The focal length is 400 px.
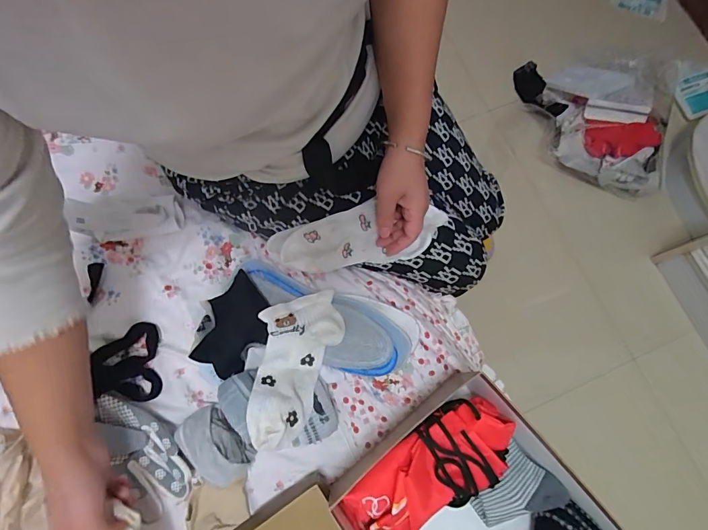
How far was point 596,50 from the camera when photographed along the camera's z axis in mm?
1233

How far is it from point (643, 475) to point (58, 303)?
1.328m

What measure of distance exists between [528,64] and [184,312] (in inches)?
49.32

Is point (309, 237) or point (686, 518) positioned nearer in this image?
point (309, 237)

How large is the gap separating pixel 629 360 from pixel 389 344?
86.0cm

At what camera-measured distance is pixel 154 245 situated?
549 mm

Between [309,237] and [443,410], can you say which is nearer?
[443,410]

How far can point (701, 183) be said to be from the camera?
106.0 centimetres

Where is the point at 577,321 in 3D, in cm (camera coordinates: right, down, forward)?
(63.5, 15.9, 112.8)

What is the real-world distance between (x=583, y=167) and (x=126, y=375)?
44.87 inches

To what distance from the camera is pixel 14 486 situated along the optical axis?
43.8cm

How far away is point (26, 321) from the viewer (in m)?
0.338

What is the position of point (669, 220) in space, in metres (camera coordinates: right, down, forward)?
(0.924, -0.129, 1.165)

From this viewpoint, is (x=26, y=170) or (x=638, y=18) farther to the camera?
(x=638, y=18)

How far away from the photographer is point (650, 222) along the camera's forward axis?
3.878ft

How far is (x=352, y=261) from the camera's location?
521mm

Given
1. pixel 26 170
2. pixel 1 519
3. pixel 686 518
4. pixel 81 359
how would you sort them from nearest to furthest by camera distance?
pixel 26 170 → pixel 81 359 → pixel 1 519 → pixel 686 518

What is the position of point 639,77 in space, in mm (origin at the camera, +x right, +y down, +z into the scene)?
(814, -536, 1132)

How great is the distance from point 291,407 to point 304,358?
6.4 cm

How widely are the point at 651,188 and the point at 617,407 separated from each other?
0.607 metres

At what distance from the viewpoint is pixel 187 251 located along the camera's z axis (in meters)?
0.553

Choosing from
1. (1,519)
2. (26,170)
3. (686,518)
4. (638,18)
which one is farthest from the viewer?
(638,18)

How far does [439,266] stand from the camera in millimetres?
550
